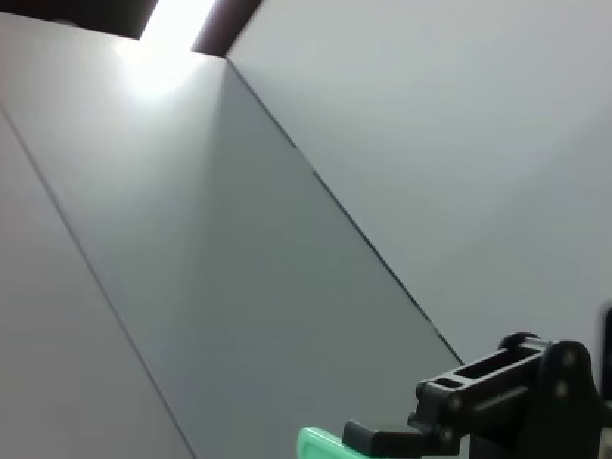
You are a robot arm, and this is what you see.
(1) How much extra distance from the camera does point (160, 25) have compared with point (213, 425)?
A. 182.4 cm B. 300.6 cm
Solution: A.
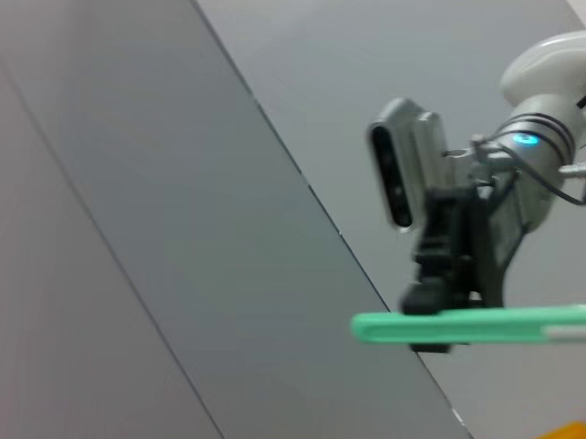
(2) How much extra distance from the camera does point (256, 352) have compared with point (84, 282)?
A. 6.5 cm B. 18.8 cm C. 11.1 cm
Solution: C.
